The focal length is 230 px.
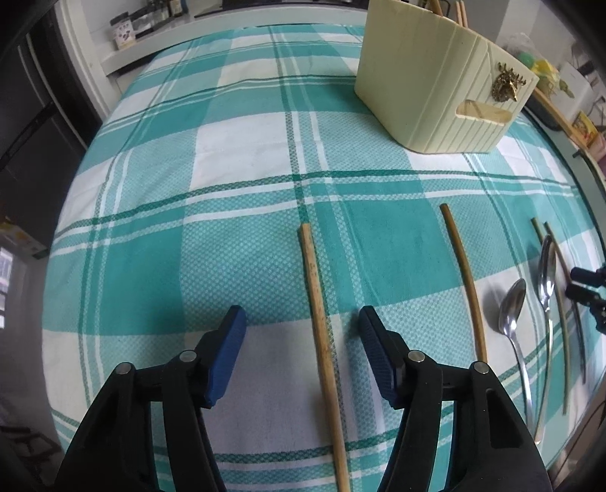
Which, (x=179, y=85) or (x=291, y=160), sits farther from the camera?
(x=179, y=85)

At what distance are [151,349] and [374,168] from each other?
7.81 inches

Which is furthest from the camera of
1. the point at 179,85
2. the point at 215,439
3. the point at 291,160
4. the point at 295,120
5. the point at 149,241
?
the point at 179,85

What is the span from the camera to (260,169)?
0.532 ft

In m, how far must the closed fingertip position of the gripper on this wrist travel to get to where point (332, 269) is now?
0.030

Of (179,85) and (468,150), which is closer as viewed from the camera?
(468,150)

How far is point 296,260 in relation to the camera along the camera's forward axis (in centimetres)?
13.5

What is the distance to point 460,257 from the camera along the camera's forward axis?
13.7 centimetres

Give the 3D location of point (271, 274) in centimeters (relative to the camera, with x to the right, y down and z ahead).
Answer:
(-1.7, 1.4, 13.1)

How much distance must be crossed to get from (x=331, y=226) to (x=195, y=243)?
87 millimetres

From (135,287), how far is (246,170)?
0.373 ft

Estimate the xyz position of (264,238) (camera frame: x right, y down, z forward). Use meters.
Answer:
(-0.022, -0.007, 0.140)

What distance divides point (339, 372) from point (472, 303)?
0.100m

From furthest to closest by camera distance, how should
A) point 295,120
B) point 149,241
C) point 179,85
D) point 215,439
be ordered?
point 179,85 → point 295,120 → point 149,241 → point 215,439

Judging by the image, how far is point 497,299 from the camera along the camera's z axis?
0.411 ft

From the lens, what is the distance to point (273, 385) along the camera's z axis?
10.7 centimetres

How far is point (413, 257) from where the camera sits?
5.43 inches

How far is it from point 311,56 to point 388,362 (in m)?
0.378

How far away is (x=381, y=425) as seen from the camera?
97 millimetres

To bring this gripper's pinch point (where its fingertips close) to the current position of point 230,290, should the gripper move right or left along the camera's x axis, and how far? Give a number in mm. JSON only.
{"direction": "left", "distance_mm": 40}

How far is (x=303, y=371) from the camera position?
11.1cm

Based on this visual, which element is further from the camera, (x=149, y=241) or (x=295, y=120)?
(x=295, y=120)

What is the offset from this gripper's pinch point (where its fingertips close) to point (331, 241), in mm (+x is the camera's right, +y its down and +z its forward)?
(19, -40, 10)

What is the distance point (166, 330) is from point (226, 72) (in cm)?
31.4

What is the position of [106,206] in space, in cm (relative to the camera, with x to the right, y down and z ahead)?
(-17.0, -3.8, 14.9)

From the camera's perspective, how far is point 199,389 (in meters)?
0.062

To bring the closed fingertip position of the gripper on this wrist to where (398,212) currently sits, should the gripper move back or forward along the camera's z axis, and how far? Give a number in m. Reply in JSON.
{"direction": "forward", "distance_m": 0.020}
